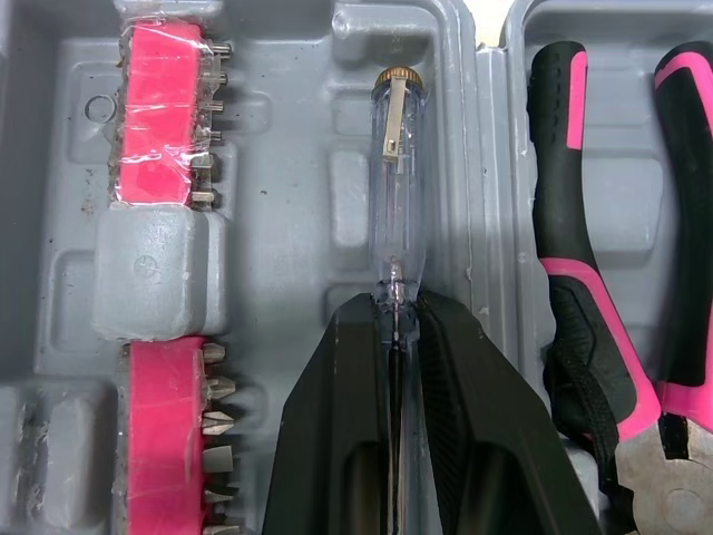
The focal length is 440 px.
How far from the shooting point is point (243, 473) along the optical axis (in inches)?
4.17

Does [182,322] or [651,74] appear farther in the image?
[651,74]

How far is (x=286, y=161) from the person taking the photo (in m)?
0.118

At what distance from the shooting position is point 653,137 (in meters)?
0.122

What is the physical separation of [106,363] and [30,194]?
0.152ft

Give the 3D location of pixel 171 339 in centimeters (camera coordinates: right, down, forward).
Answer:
(-4.1, 1.6, 9.7)

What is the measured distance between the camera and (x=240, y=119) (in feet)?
0.384

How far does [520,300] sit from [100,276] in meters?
0.095

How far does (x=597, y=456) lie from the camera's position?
0.322 feet

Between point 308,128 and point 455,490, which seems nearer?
point 455,490

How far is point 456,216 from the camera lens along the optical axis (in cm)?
10.2

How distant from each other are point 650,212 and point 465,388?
0.290 ft

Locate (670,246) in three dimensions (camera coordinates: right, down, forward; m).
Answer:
(0.085, -0.006, 0.118)

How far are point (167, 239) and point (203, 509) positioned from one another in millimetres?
61

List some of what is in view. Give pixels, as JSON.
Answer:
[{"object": "clear tester screwdriver", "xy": [397, 190]}]

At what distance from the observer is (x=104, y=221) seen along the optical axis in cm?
9.8

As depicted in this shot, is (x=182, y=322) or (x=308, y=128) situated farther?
(x=308, y=128)

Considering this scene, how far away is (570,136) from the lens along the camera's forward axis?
10.5cm
